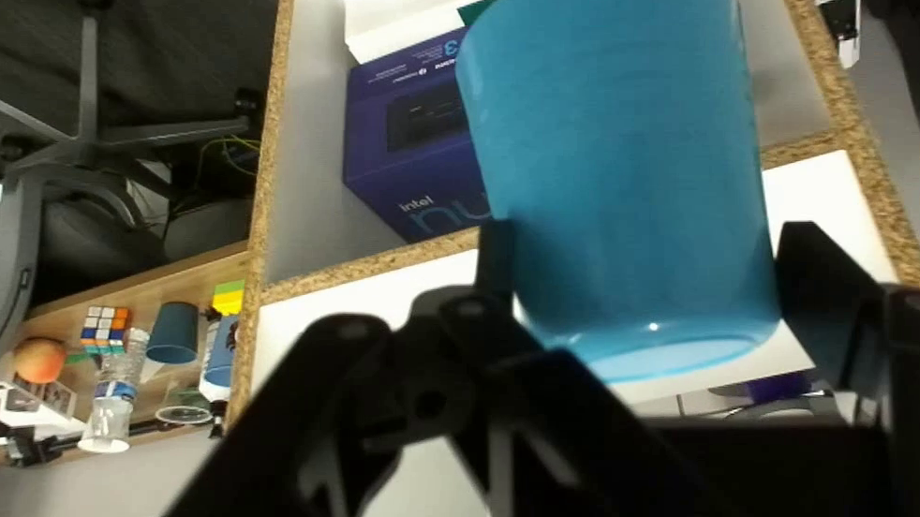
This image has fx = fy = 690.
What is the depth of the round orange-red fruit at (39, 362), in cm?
107.3
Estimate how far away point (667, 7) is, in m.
0.157
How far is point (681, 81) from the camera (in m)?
0.153
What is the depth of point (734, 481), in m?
0.086
